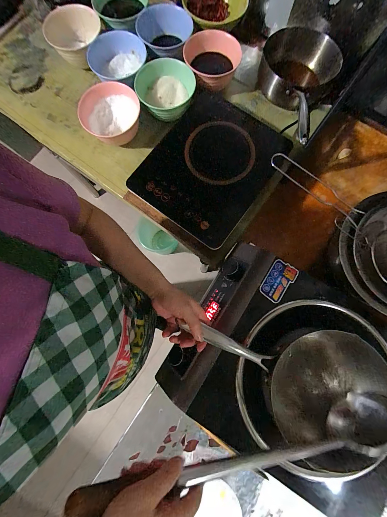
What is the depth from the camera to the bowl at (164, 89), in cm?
56.4
